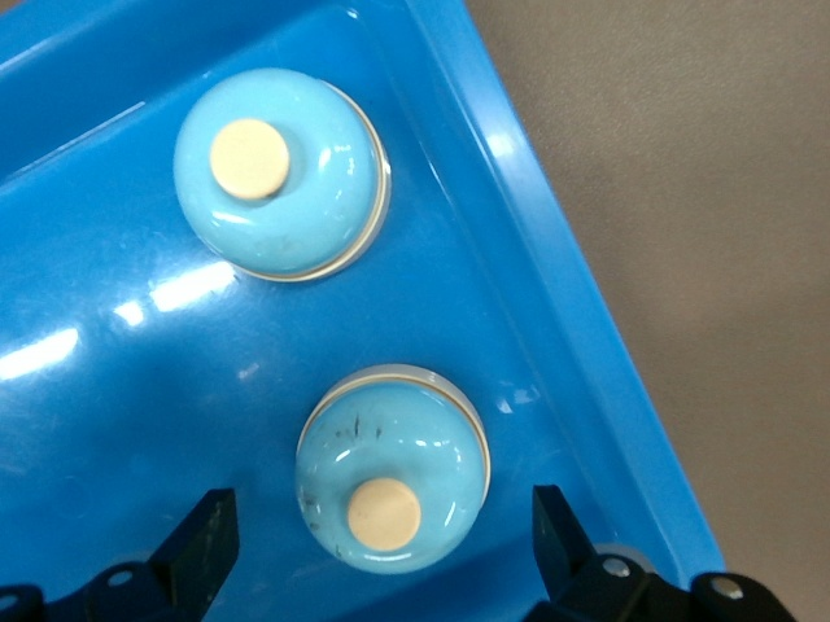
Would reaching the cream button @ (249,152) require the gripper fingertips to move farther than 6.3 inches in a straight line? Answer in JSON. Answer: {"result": false}
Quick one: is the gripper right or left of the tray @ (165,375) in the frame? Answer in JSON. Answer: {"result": "right"}
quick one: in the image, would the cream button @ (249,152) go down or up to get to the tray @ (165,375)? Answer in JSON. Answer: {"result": "down"}
